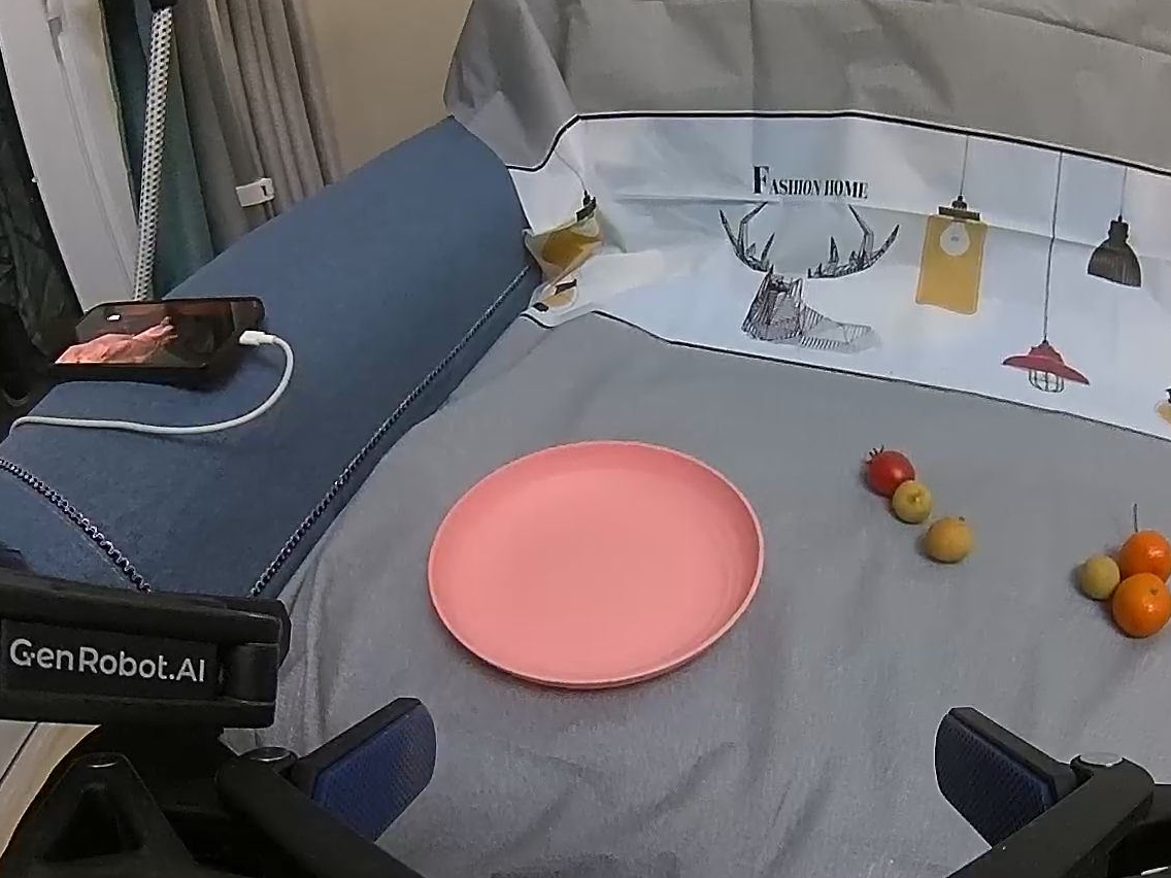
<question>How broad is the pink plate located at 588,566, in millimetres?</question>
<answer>roughly 199 millimetres</answer>
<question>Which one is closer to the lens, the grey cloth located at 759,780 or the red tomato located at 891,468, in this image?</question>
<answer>the grey cloth</answer>
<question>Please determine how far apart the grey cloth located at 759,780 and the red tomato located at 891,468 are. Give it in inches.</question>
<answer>roughly 9.7 inches</answer>
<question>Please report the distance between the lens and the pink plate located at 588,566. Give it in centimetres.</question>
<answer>roughly 46.7 centimetres</answer>
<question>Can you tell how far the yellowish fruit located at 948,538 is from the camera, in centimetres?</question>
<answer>roughly 46.6 centimetres</answer>
